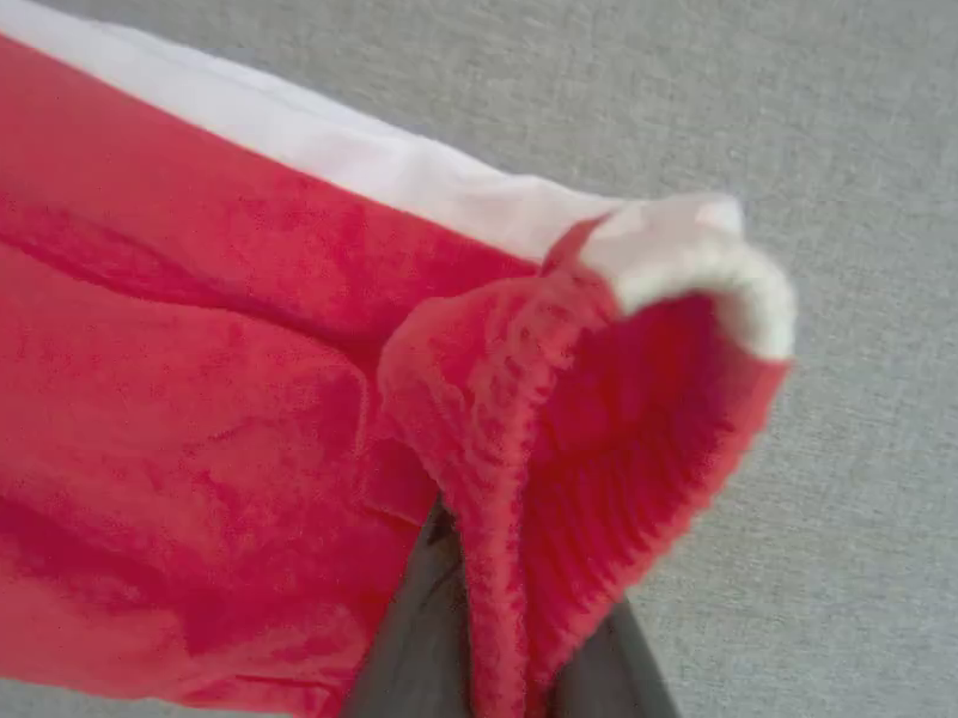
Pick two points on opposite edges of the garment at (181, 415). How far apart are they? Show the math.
Real size ~ 16.1 cm
Edge pixels: (102, 693), (278, 83)
Apparent size = sqrt((278 - 102)**2 + (693 - 83)**2) = 635 px
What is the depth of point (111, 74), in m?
0.130
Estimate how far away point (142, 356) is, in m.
0.135
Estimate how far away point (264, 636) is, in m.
0.144
